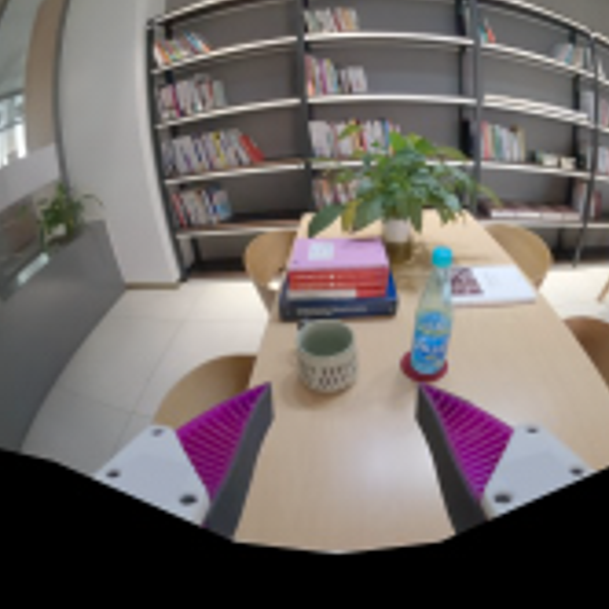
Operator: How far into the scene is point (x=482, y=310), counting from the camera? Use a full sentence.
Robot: Point (x=482, y=310) sits 0.65 meters from the camera.
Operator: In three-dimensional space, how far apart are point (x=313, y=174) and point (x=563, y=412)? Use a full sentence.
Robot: The distance from point (x=313, y=174) to point (x=563, y=412) is 1.97 meters.
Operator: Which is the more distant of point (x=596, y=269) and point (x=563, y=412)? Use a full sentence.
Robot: Seen from the camera, of point (x=596, y=269) and point (x=563, y=412) the further one is point (x=596, y=269).
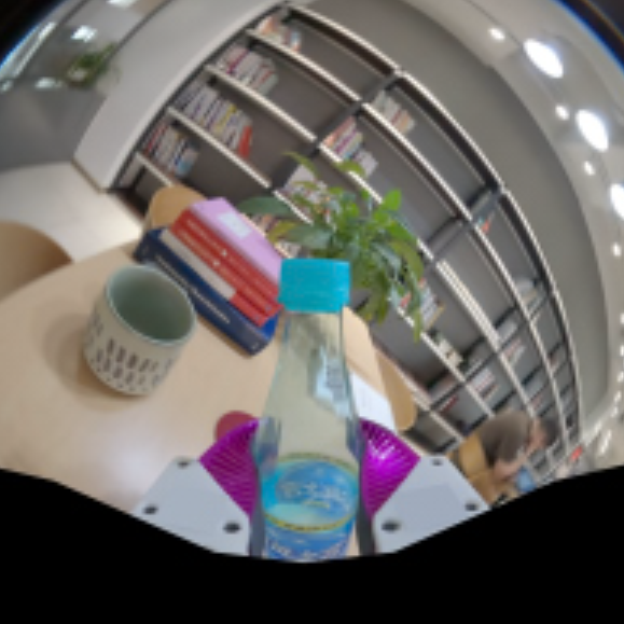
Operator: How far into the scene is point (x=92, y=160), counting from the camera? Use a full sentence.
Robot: Point (x=92, y=160) sits 1.44 meters from the camera.
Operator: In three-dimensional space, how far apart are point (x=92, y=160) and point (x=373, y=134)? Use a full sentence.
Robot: The distance from point (x=92, y=160) to point (x=373, y=134) is 2.22 meters.
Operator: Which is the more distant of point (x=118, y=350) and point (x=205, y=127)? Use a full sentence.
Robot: Seen from the camera, of point (x=118, y=350) and point (x=205, y=127) the further one is point (x=205, y=127).
